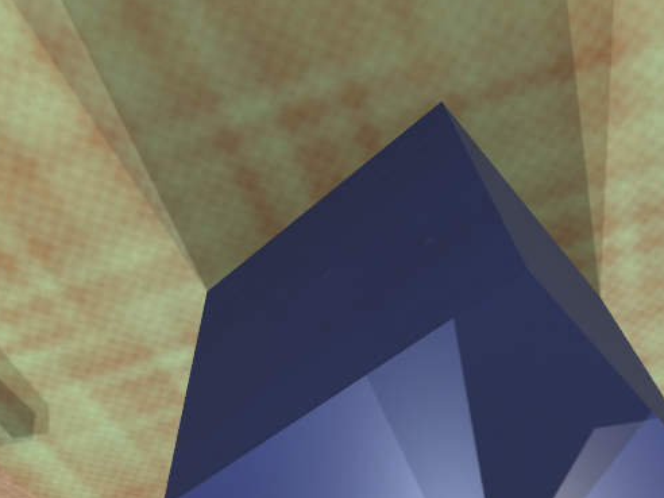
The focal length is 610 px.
Prompt: From the camera's point of view, is point <14, 343> more than 2.5 in away? Yes or no?
Response: yes

Prompt: How much distance separates the camera from the block at <424, 392>?
Response: approx. 2.0 in

Prompt: From where this photo was taken, how far away is point <39, 271>?
Response: approx. 3.2 in

Prompt: Going by depth from the camera, is point <149, 468> the nearer one relative to point <339, 203>? Yes or no?
Response: no

Prompt: How far is point <483, 397> from where the picture was taken?
Response: approx. 2.0 in

